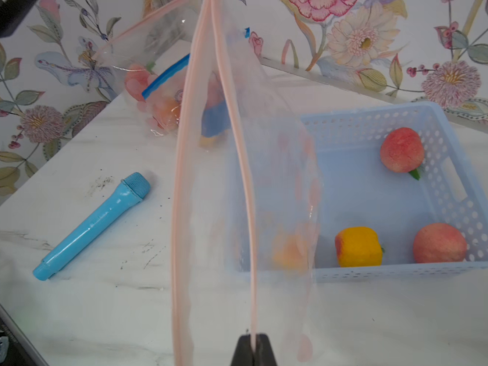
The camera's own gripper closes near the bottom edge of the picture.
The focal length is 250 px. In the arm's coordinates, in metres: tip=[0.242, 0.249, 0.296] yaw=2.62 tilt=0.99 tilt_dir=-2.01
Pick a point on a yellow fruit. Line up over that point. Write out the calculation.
Yellow fruit: at (358, 247)
Going straight down, the gripper lands at: (277, 361)
Offset right in the image ≈ 0.116 m
Offset up in the image ≈ 0.127 m
Image right, in the arm's axes = (cos(yaw), sin(yaw)) = (cos(2.62), sin(2.62)) = (-0.867, 0.498)
Image up, in the arm's axes = (-sin(yaw), cos(yaw)) = (-0.498, -0.867)
Move = offset right × image right + offset up × image up = 0.116 × (-0.867, 0.498) + 0.127 × (-0.498, -0.867) = (-0.164, -0.052) m
Target = tip + move = (0.242, 0.249) + (-0.164, -0.052) = (0.078, 0.197) m
Length of the move = √((-0.164)² + (-0.052)²) = 0.172 m
Already lined up (within 0.02 m)? 0.172 ≥ 0.02, so no
